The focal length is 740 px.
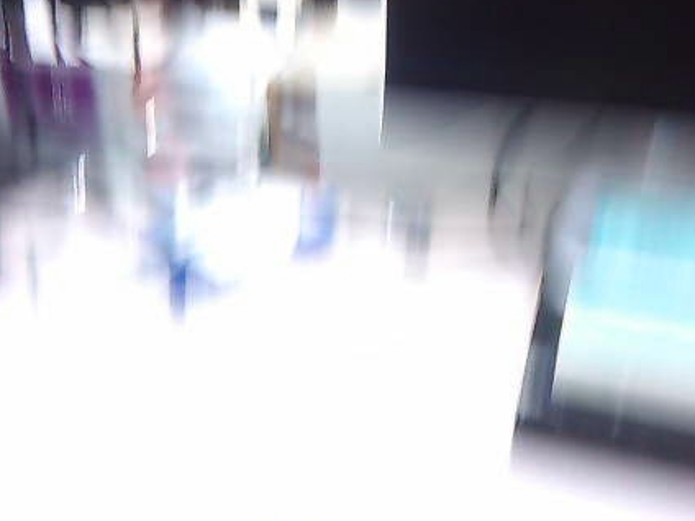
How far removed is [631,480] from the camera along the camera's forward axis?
17.00 inches

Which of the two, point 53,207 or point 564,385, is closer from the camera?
point 564,385

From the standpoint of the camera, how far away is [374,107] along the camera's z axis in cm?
67.2

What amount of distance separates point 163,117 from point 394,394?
46.8 centimetres

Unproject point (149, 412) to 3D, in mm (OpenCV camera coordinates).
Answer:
(-128, 99, 489)

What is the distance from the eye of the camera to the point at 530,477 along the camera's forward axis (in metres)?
0.436

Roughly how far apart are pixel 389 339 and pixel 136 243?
270mm

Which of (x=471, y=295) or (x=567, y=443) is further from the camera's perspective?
(x=471, y=295)

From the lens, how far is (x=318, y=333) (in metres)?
0.563

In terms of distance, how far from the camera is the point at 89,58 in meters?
0.740

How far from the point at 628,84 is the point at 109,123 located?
0.534m

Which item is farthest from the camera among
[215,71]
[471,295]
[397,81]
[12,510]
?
[215,71]

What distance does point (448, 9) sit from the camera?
44.0 cm

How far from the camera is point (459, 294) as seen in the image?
1.993 ft

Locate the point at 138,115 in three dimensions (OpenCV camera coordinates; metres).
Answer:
(-0.215, -0.149, 0.771)

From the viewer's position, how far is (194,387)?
0.511 m

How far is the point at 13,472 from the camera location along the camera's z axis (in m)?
0.445

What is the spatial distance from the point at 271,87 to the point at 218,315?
0.291 m

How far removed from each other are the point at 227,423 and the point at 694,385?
28.2 centimetres

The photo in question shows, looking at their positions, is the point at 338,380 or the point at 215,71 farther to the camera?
the point at 215,71

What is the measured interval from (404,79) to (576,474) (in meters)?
0.262

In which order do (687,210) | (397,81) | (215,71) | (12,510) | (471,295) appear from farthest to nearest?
1. (215,71)
2. (471,295)
3. (687,210)
4. (397,81)
5. (12,510)

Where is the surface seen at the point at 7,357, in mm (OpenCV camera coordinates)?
(-244, 70, 542)
